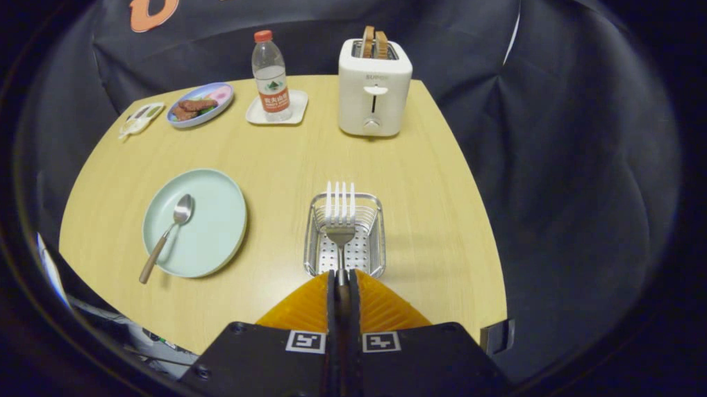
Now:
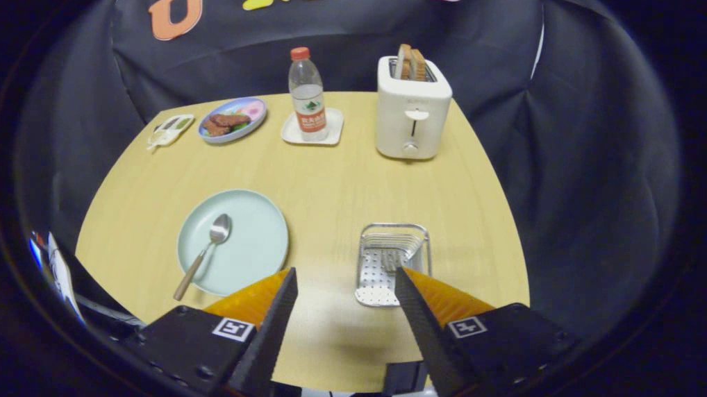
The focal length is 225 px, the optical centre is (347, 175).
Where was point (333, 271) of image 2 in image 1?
[291, 248]
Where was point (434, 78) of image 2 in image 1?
[396, 56]
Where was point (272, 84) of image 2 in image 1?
[242, 71]
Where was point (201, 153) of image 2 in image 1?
[169, 138]
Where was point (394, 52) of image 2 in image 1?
[360, 35]
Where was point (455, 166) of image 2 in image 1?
[419, 143]
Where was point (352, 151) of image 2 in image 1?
[315, 130]
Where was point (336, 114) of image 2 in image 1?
[300, 95]
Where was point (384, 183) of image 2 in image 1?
[344, 160]
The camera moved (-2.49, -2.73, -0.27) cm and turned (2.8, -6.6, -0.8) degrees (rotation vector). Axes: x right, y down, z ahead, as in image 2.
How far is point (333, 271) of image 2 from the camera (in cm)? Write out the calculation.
Same point in image 1: (291, 248)
Lens distortion: too large to triangulate
Depth ≈ 29.1 cm
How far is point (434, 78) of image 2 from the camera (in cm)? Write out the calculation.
Same point in image 1: (396, 56)
Lens distortion: too large to triangulate
Depth ≈ 34.9 cm
